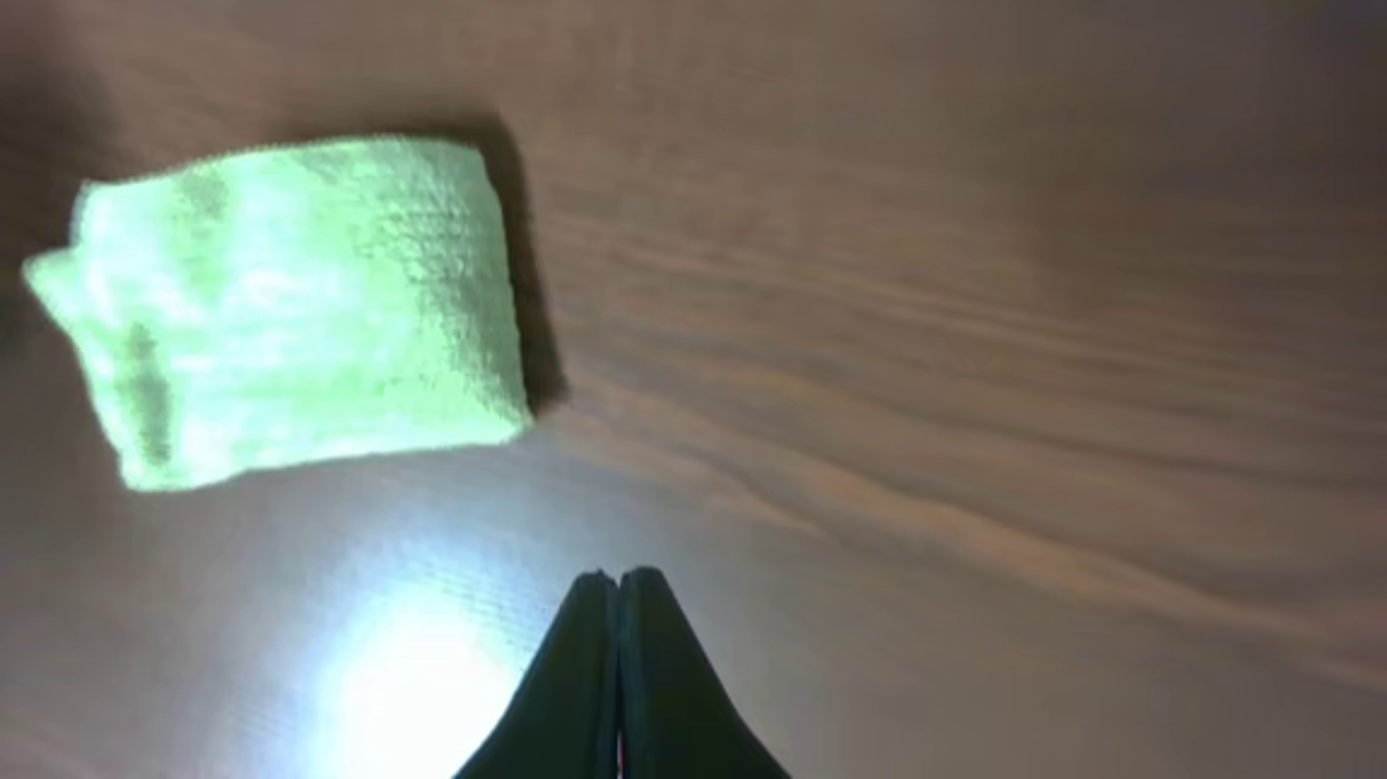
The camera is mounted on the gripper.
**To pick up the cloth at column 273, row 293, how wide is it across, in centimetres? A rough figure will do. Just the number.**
11

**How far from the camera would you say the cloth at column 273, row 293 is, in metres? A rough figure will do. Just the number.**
0.26

